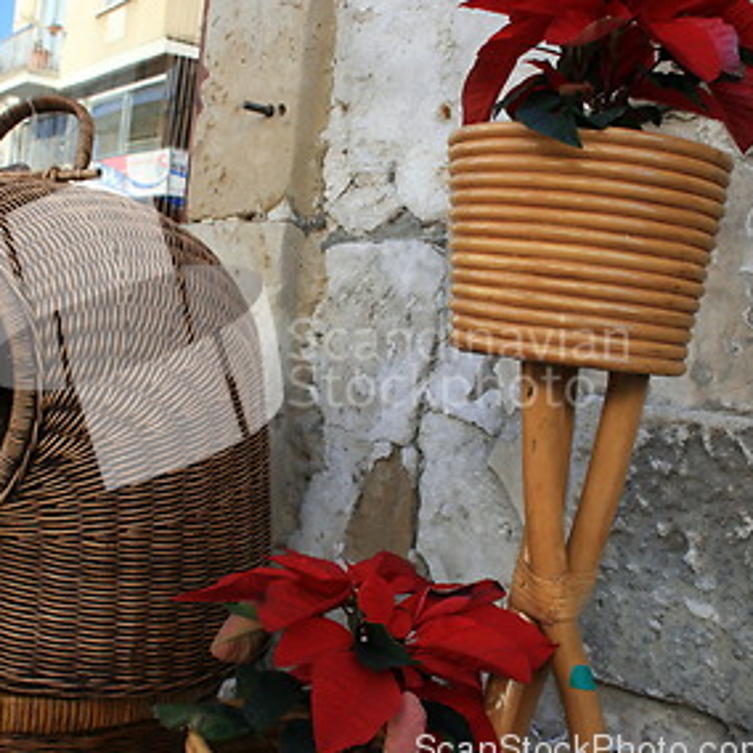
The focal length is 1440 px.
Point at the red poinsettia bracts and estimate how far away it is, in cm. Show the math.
Position in the image: (383, 642)
Edge pixels: (181, 597), (528, 677)
Size in pixels = √((528 - 181)² + (677 - 597)²) = 356 px
Real size ≈ 26.4 cm
Distance = focal length · real size / size in pixels = 1440 · 26.4 / 356 = 106.8 cm
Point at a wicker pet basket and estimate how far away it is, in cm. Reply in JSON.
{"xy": [17, 444], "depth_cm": 129.2}
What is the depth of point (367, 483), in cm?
164.6
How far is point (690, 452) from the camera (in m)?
1.33
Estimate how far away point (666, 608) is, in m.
1.33
